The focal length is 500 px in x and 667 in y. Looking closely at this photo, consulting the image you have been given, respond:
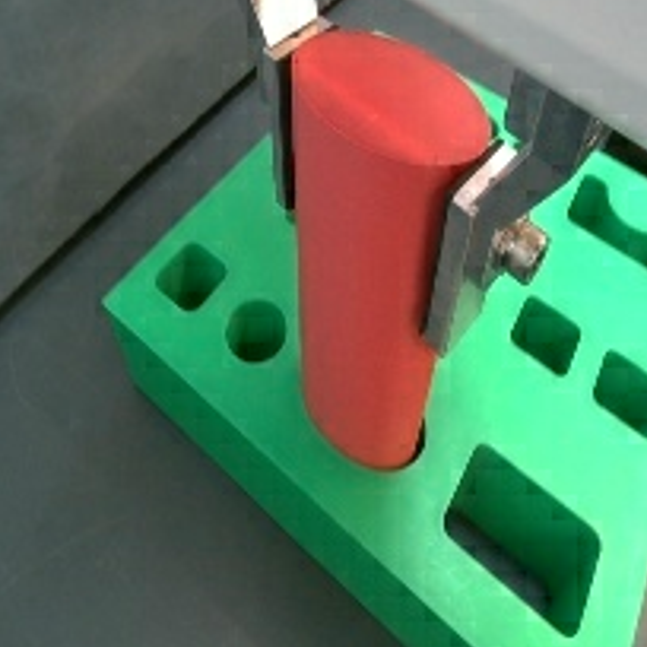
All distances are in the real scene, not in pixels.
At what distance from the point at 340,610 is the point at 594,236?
211mm

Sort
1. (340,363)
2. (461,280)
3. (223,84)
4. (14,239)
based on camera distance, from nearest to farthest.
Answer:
(461,280), (340,363), (14,239), (223,84)

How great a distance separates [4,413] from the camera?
256 millimetres

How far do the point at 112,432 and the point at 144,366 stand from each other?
0.129 ft

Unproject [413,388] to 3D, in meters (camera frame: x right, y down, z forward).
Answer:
(0.030, 0.016, 0.162)

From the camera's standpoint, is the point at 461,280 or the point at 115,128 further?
the point at 115,128

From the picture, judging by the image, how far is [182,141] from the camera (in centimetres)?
36.9

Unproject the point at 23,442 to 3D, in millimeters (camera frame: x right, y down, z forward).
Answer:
(-149, 44, 248)

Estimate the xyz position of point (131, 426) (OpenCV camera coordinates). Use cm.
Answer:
(-9.7, 3.9, 25.4)

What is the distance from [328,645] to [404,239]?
14.5 cm

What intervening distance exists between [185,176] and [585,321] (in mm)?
261

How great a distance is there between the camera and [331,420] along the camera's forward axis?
178 millimetres

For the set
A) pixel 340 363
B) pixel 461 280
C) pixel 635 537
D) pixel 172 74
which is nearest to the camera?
pixel 461 280

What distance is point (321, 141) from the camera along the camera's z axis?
120 mm

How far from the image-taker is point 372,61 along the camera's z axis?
13.2 cm

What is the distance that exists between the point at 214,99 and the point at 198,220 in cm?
16.3

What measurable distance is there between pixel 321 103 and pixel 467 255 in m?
0.044

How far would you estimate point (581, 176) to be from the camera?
281 millimetres

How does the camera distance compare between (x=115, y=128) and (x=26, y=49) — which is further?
(x=115, y=128)

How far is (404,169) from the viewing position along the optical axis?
0.113 metres

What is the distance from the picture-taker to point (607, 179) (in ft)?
0.914

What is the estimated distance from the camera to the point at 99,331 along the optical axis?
28.6 cm

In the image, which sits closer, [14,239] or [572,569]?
[572,569]
